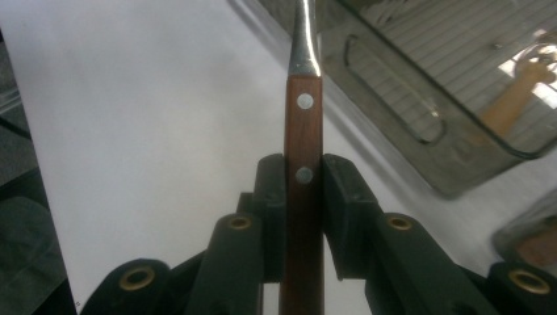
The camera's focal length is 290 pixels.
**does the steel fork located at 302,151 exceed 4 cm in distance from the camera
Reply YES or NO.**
YES

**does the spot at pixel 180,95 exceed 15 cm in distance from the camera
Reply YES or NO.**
YES

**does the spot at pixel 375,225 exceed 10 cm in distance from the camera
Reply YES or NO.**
NO

